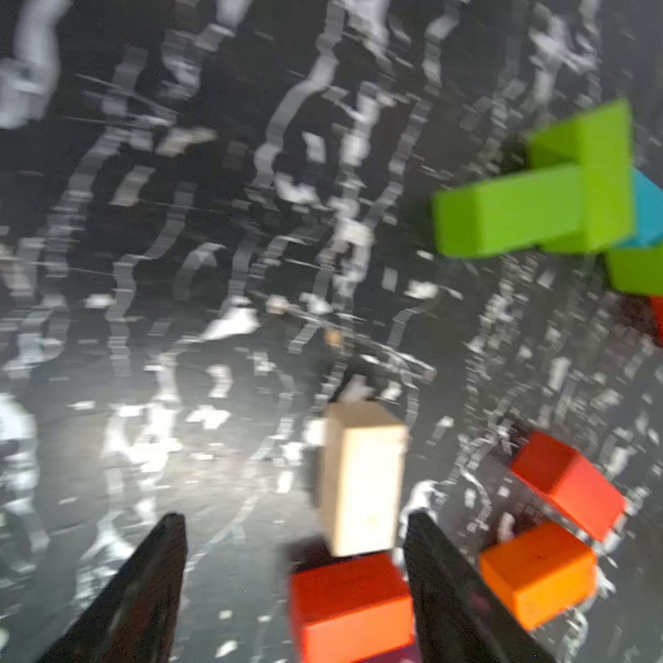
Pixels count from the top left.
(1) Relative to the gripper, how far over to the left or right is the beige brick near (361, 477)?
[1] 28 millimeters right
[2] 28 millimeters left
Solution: [1]
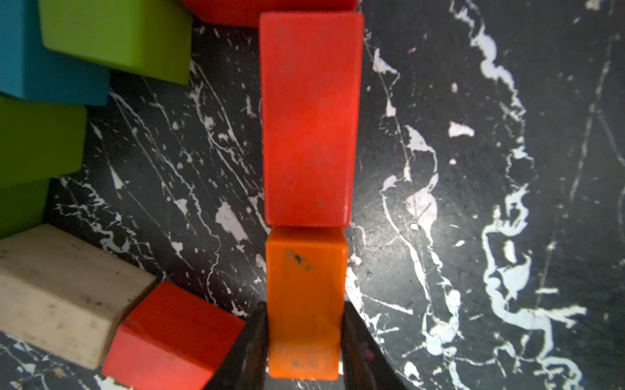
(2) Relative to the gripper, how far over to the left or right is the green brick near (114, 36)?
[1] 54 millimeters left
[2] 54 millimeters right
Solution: [1]
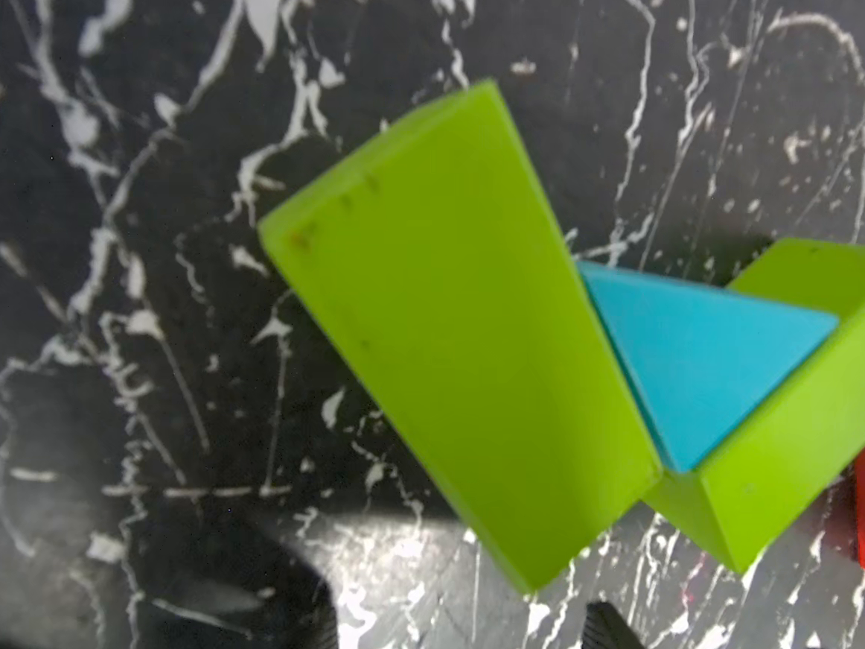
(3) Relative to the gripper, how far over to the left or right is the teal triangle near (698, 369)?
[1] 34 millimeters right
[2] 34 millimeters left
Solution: [1]
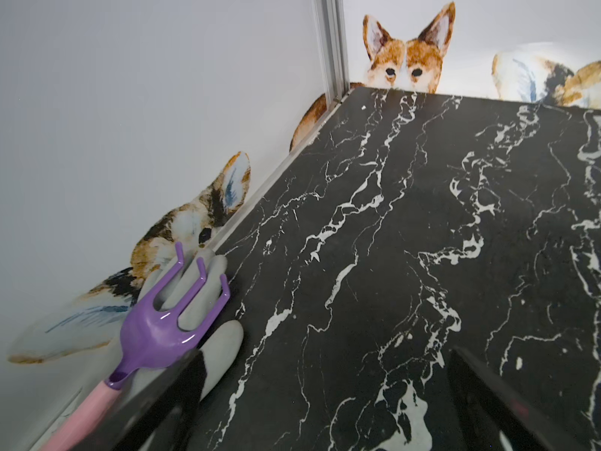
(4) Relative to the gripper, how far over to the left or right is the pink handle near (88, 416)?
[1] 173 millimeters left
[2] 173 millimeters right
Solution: [1]
